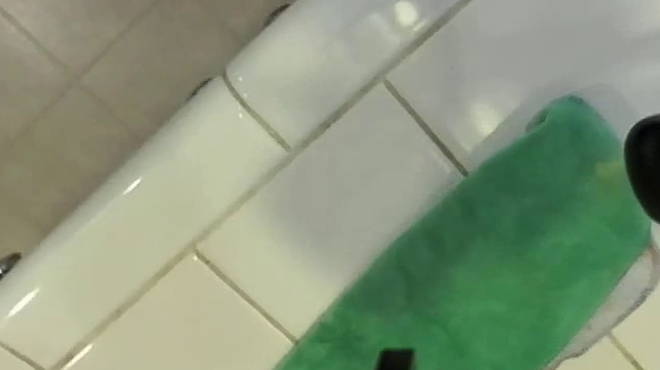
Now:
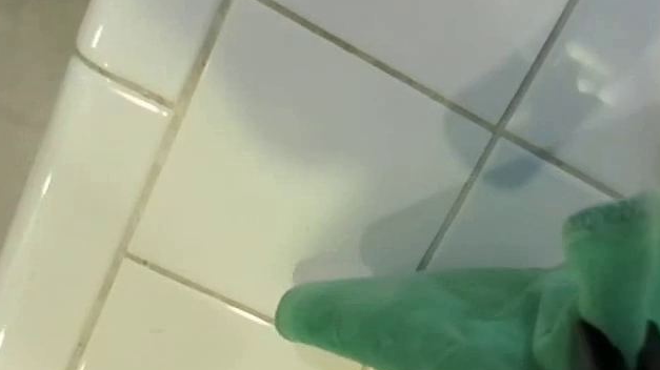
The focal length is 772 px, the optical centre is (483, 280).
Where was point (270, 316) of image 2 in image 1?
[292, 337]
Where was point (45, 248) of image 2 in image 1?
[124, 225]
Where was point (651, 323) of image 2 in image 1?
moved
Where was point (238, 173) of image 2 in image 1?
[317, 219]
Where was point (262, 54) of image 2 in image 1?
[377, 136]
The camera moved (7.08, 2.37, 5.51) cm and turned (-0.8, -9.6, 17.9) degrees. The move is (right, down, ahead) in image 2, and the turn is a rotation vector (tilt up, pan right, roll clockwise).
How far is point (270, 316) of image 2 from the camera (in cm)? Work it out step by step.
Same point in image 1: (292, 337)
Lens distortion: small
Without the rotation = (292, 337) rotated by (0.8, 9.6, -17.9) degrees = (447, 360)
Parallax in x = 447 - 270 = 177 px
Pixels from centre = 447 - 483 = -36 px
Depth = (focal length · move right - pixels from centre · move ahead) / parallax = (772 · 7.08 - (-36) · 5.51) / 177 = (5465.76 - (-198.36)) / 177 = 5664.12 / 177 = 32.0 cm
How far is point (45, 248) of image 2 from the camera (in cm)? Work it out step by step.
Same point in image 1: (124, 225)
Lens distortion: small
Without the rotation = (124, 225) rotated by (0.8, 9.6, -17.9) degrees = (268, 305)
Parallax in x = 268 - 45 = 223 px
Pixels from centre = 268 - 483 = -215 px
Depth = (focal length · move right - pixels from centre · move ahead) / parallax = (772 · 7.08 - (-215) · 5.51) / 223 = (5465.76 - (-1184.65)) / 223 = 6650.41 / 223 = 29.8 cm
